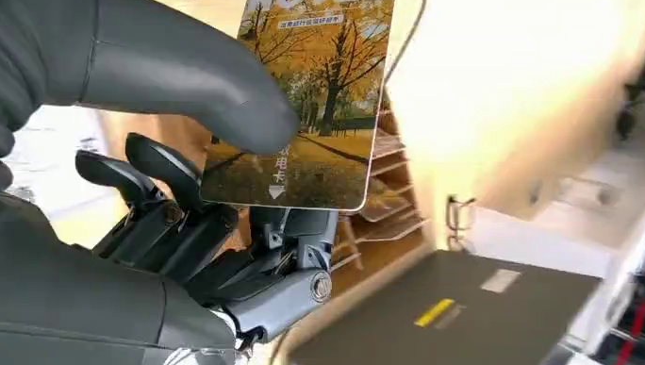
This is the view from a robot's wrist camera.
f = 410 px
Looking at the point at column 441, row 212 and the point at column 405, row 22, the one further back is the point at column 441, row 212.
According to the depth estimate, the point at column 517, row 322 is 50.0 centimetres from the camera.
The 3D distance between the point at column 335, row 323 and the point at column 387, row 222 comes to 24.2 centimetres.
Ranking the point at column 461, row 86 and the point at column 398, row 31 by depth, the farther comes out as the point at column 461, row 86.
